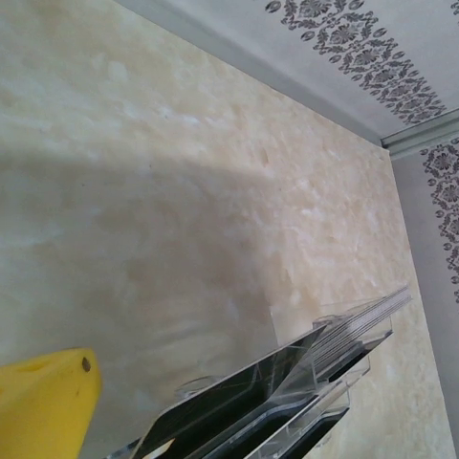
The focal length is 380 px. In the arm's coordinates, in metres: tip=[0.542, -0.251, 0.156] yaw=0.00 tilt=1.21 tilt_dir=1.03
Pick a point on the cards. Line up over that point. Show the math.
Cards: at (231, 391)
Spot straight below the gripper: (41, 388)
Offset right in the picture: about 0.024 m
Offset up in the picture: about -0.002 m
Picture right, in the arm's axes = (cos(yaw), sin(yaw)) = (cos(0.00), sin(0.00)) = (1.000, 0.000)
Picture up, in the arm's axes = (-sin(yaw), cos(yaw)) = (0.000, 1.000)
Move = offset right * picture right + offset up * picture up = 0.024 * (1.000, 0.000) + (-0.002) * (0.000, 1.000) = (0.024, -0.002) m
Target = tip + move = (0.542, -0.251) + (0.024, -0.002) = (0.566, -0.253) m
Length of the move = sqrt(0.024^2 + (-0.002)^2) = 0.024 m
Lined up already (within 0.02 m)? 0.024 >= 0.02, so no
